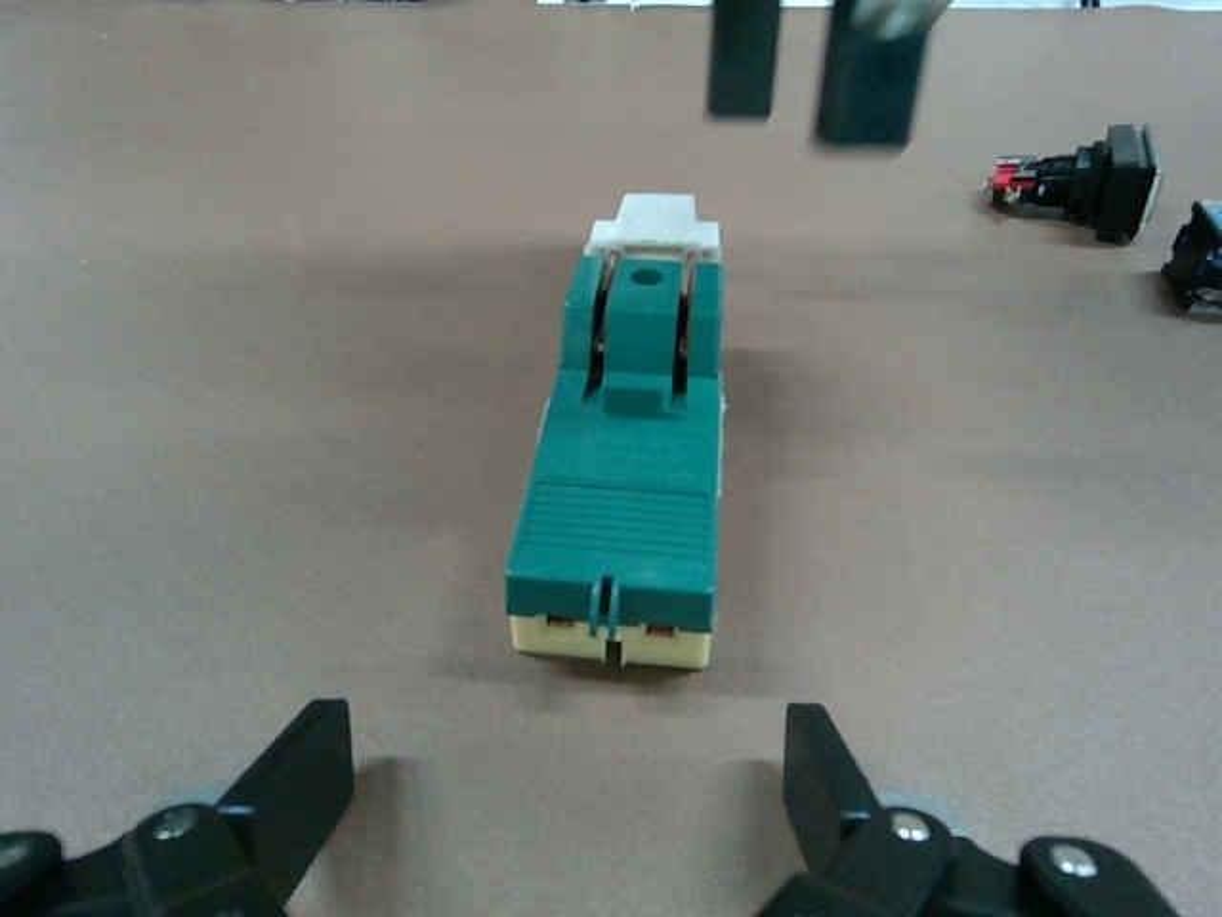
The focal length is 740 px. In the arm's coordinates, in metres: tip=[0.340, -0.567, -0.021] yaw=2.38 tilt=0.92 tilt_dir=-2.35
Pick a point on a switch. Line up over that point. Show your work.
Switch: at (621, 478)
Where the gripper would land: (570, 746)
Error right in the picture ≈ 0.013 m
Error up in the picture ≈ 0.041 m
Picture right, in the arm's axes = (cos(yaw), sin(yaw)) = (cos(2.38), sin(2.38)) = (-0.724, 0.690)
Picture up, in the arm's axes = (-sin(yaw), cos(yaw)) = (-0.690, -0.724)
Move = error right * picture right + error up * picture up = 0.013 * (-0.724, 0.690) + 0.041 * (-0.690, -0.724) = (-0.038, -0.021) m
Goal = tip + move = (0.340, -0.567) + (-0.038, -0.021) = (0.302, -0.588) m
Length of the move = sqrt((-0.038)^2 + (-0.021)^2) = 0.043 m
Lined up before the move (within 0.02 m)? 0.043 >= 0.02, so no
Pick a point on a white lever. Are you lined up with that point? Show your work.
White lever: at (653, 224)
Where the gripper would land: (570, 746)
Error right in the picture ≈ 0.024 m
Error up in the picture ≈ 0.127 m
Picture right, in the arm's axes = (cos(yaw), sin(yaw)) = (cos(2.38), sin(2.38)) = (-0.724, 0.690)
Picture up, in the arm's axes = (-sin(yaw), cos(yaw)) = (-0.690, -0.724)
Move = error right * picture right + error up * picture up = 0.024 * (-0.724, 0.690) + 0.127 * (-0.690, -0.724) = (-0.105, -0.075) m
Goal = tip + move = (0.340, -0.567) + (-0.105, -0.075) = (0.235, -0.642) m
Length of the move = sqrt((-0.105)^2 + (-0.075)^2) = 0.129 m
Lined up (within 0.02 m)? 0.129 >= 0.02, so no
